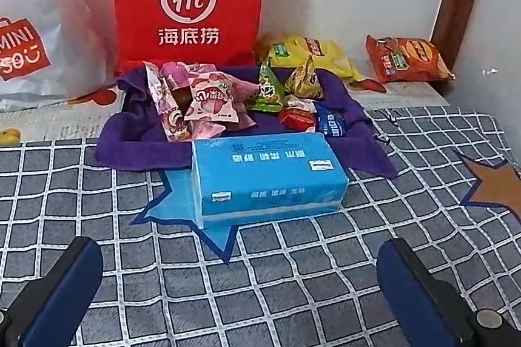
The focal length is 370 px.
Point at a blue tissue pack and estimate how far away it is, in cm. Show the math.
Pixel: (268, 183)
Edges: (192, 184), (343, 169)
Apparent span = sqrt((343 - 192)**2 + (184 - 169)**2) = 152 px
Physical span ~ 15.8 cm
Depth = focal length * physical span / apparent span = 370 * 15.8 / 152 = 38.5 cm
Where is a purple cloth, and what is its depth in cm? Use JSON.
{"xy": [125, 148], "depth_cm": 42.6}
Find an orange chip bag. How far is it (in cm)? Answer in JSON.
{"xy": [408, 58], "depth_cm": 70.1}
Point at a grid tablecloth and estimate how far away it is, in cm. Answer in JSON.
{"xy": [185, 295], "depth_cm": 31.5}
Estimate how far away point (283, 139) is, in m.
0.419
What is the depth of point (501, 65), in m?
0.618
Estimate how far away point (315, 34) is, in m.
0.728
